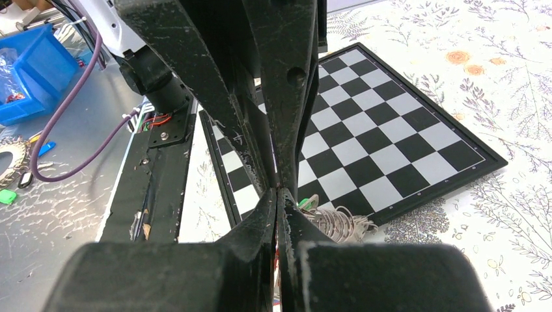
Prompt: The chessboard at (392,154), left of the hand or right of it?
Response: right

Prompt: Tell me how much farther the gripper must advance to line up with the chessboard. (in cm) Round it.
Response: roughly 15 cm

